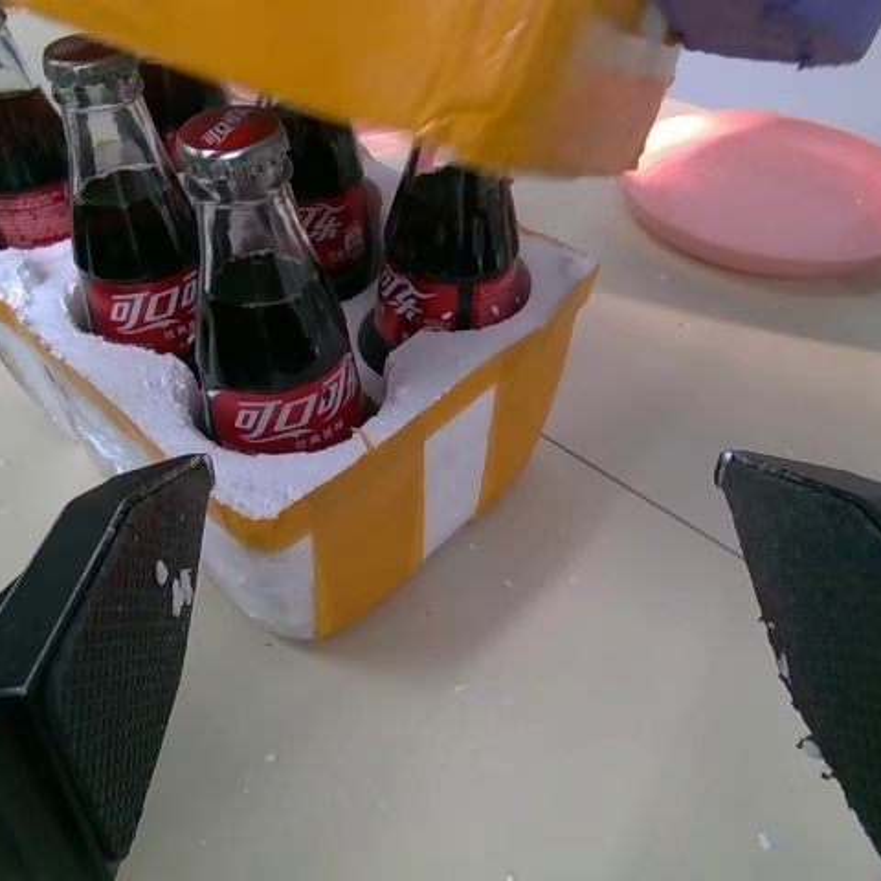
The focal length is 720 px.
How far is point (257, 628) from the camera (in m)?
0.278
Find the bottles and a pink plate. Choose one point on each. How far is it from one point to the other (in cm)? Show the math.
Bottles: at (261, 311), depth ≈ 19.6 cm
Pink plate: at (771, 182), depth ≈ 48.1 cm
Difference in the image plane ≈ 33.5 cm
Depth difference = 48.1 − 19.6 = 28.5 cm
Straight-line distance = √(difference in the image plane² + depth difference²) = √(33.5² + 28.5²) = 44.0 cm
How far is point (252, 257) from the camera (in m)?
0.190
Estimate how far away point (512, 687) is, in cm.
26.4
